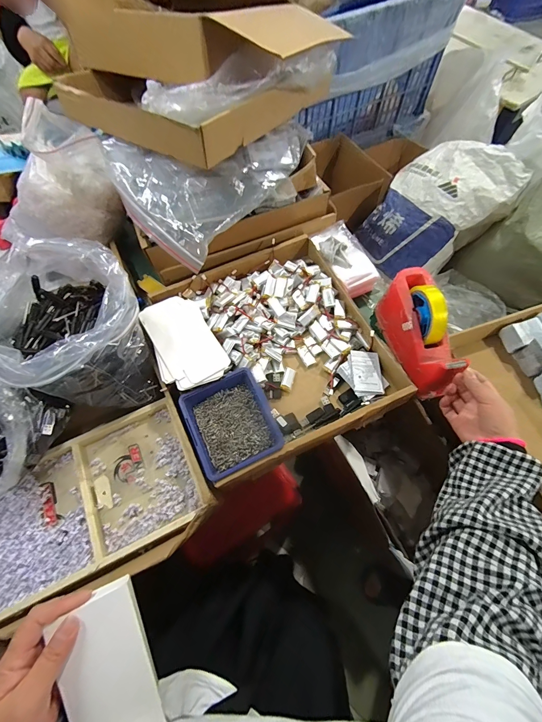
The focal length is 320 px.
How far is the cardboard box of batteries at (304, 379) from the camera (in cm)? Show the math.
Edges: (220, 480), (404, 403)
Actual span ≈ 35.1 cm
Span in pixels = √((404 - 220)² + (480 - 403)²) = 199 px
Depth = focal length × actual span / span in pixels = 320 × 35.1 / 199 = 56.4 cm
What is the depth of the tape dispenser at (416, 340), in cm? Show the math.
Edges: (391, 280), (451, 381)
Actual span ≈ 19.4 cm
Span in pixels = √((451 - 391)² + (381 - 280)²) = 117 px
Depth = focal length × actual span / span in pixels = 320 × 19.4 / 117 = 53.1 cm
